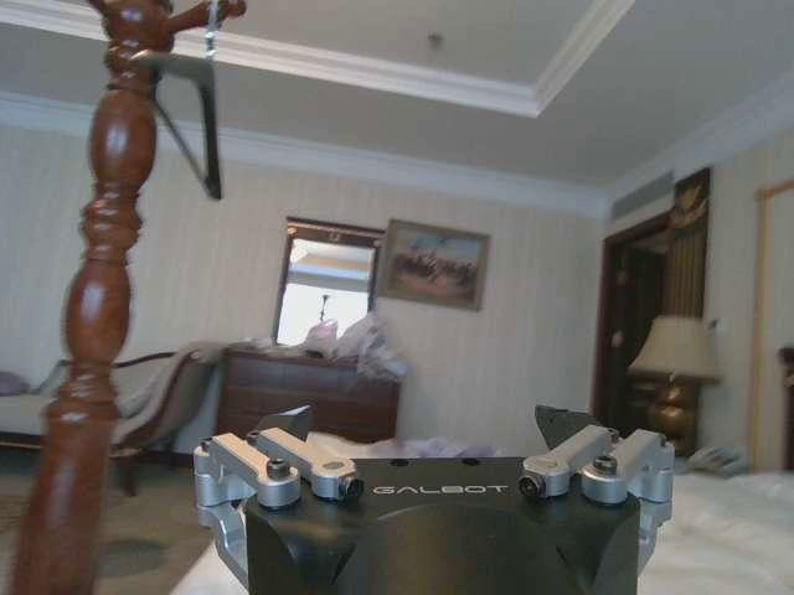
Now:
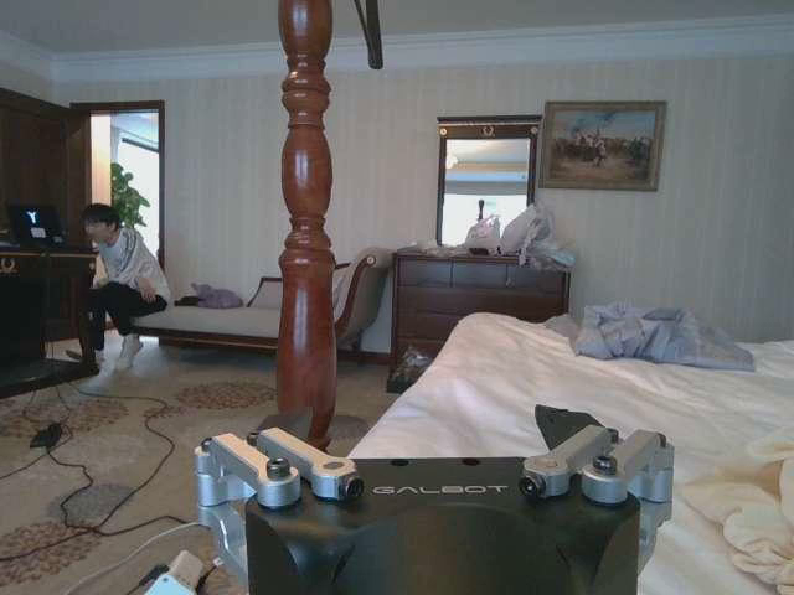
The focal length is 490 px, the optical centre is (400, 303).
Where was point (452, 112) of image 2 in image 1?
[301, 213]
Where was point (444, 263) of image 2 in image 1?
[278, 364]
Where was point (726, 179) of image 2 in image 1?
[534, 307]
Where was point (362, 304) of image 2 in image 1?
[182, 402]
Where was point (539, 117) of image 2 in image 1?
[382, 231]
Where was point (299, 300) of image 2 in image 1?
[61, 467]
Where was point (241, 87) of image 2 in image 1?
[71, 148]
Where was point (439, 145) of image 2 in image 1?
[285, 244]
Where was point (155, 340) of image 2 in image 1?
out of view
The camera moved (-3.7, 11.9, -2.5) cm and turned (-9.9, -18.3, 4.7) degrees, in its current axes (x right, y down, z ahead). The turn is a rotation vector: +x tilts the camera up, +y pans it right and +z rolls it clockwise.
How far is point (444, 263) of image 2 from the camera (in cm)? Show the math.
Same point in image 1: (278, 364)
Lens distortion: small
Corrected for the turn = (278, 364) rotated by (9.9, 18.3, -4.7) degrees = (439, 281)
Parallax in y = 281 - 263 = 18 px
Pixels from centre = 281 - 303 = -22 px
Depth = (focal length * move down - pixels from centre * move ahead) / parallax = (490 * 11.9 - (-22) * (-2.5)) / 18 = (5831 - 55) / 18 = 5776 / 18 = 320.9 cm
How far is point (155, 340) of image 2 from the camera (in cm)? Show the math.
Same point in image 1: out of view, so can't triangulate
Estimated depth ≈ 428.7 cm
